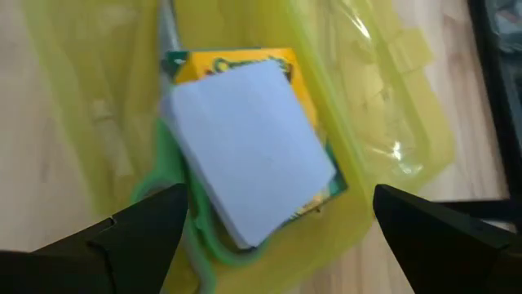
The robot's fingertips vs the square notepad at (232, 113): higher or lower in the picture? In the picture, the robot's fingertips appear lower than the square notepad at (232, 113).
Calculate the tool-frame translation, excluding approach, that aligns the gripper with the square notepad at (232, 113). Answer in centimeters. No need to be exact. Move the gripper 2 centimeters left and 3 centimeters up.
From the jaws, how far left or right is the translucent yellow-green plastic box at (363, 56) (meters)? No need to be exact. 0.09 meters right.
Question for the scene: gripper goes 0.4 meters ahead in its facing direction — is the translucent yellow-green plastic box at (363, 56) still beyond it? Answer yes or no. No.
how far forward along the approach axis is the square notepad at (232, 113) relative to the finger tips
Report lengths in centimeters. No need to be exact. Roughly 3 centimeters.
